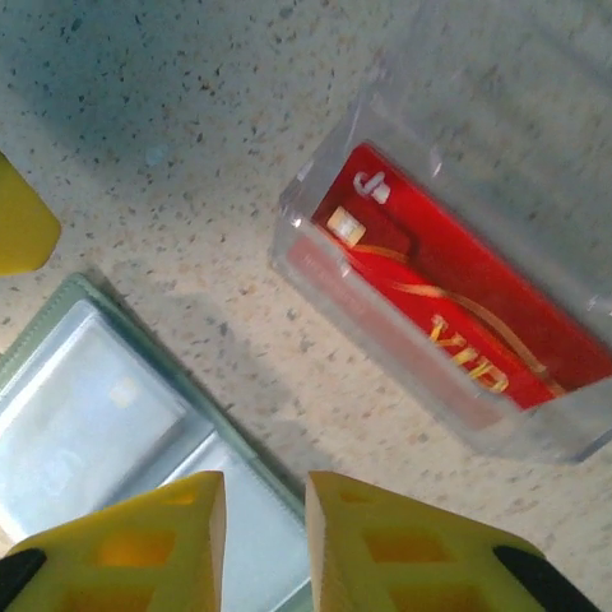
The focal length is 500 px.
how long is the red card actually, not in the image 8.4cm
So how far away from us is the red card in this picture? 13.2cm
